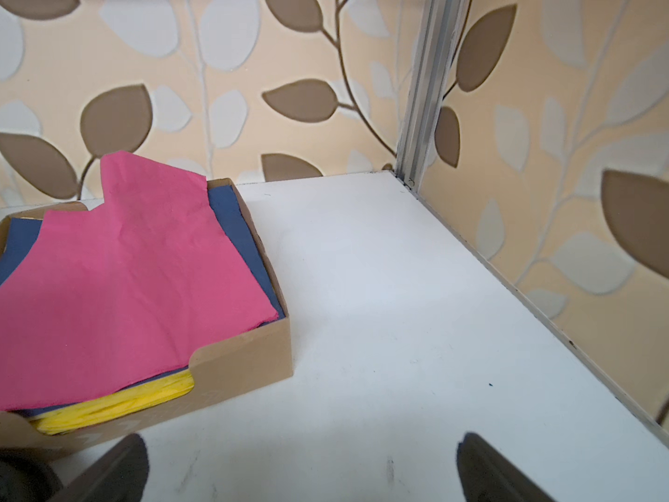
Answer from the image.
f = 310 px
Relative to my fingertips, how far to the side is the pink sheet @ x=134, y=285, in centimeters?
Probably 11 cm left.
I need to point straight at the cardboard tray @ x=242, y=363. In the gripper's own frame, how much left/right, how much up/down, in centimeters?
The gripper should go 4 cm left and 5 cm down.
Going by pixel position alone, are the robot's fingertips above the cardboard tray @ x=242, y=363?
No.
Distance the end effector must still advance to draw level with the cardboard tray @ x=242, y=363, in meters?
Looks like 0.09 m.
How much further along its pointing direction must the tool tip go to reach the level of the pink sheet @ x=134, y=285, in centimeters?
Looks like 12 cm.
